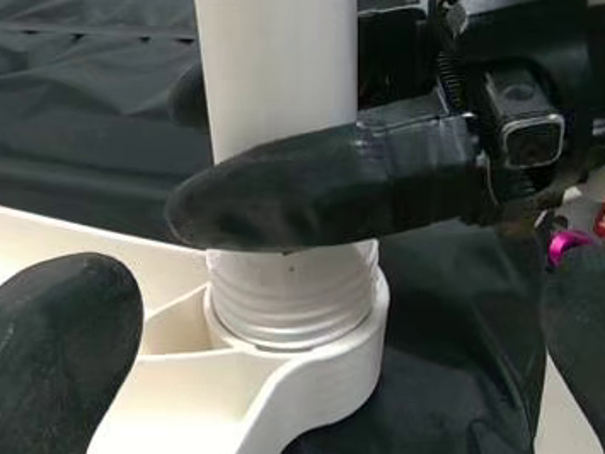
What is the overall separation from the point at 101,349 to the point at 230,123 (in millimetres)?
88

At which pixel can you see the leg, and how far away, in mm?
(271,7), 148 mm

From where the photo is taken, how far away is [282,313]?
7.36 inches

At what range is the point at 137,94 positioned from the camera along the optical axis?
37.6cm

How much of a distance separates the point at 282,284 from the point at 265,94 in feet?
0.169

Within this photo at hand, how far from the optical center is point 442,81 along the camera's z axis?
16.3cm

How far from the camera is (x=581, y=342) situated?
0.302 ft

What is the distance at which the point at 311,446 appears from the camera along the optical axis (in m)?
0.202

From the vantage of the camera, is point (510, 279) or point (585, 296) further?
point (510, 279)

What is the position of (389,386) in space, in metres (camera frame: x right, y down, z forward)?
(0.028, 0.051, 0.218)

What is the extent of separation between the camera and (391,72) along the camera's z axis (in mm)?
189

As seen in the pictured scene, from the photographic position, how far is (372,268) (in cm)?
19.7

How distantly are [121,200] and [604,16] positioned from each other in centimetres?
21.1

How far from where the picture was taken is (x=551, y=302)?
0.333 feet

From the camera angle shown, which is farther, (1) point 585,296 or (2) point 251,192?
(2) point 251,192

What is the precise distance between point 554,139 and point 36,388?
0.383 feet

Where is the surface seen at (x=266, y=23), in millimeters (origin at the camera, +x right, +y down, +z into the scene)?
(-7, -43, 149)
